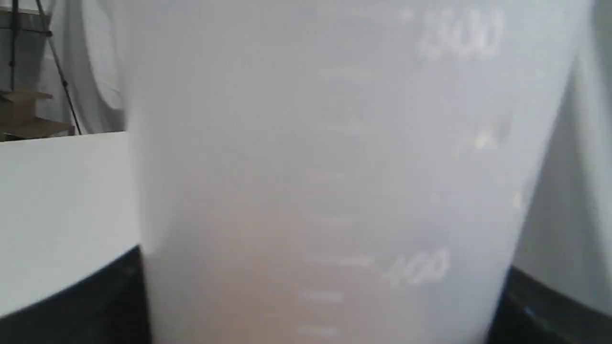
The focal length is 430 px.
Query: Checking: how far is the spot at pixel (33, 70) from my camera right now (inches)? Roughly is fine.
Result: 112 inches
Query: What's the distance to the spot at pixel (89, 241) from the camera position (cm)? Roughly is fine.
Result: 59 centimeters
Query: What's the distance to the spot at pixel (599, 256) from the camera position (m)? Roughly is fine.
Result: 1.00 meters
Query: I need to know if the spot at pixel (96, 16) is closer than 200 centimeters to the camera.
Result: No
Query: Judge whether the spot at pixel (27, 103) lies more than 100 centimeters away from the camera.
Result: Yes
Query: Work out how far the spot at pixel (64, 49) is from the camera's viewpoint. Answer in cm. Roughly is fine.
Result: 276 centimeters
